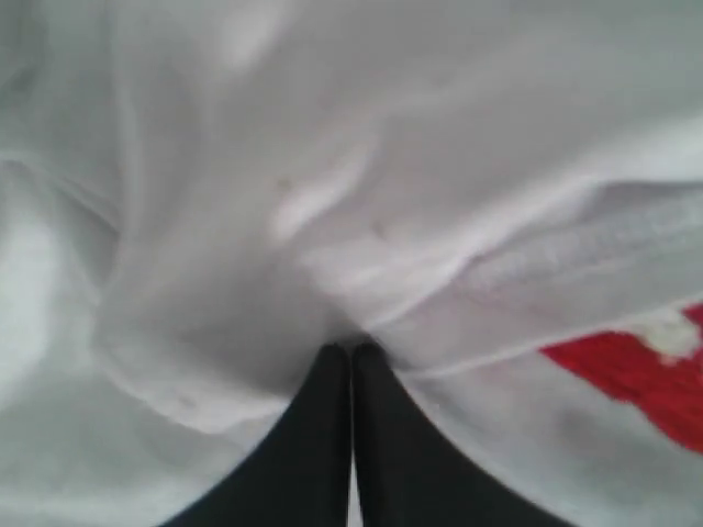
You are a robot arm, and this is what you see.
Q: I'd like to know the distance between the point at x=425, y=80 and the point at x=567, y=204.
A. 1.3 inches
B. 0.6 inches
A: A.
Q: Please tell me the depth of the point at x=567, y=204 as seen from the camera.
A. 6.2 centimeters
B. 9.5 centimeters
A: B.
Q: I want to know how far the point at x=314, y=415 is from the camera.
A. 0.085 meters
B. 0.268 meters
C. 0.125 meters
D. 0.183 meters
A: A.
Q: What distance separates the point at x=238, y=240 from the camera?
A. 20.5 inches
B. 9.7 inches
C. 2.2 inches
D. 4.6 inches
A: D.
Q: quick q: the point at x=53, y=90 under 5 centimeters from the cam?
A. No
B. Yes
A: A.
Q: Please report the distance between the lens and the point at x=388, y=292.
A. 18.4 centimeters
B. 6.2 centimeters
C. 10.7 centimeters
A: C.
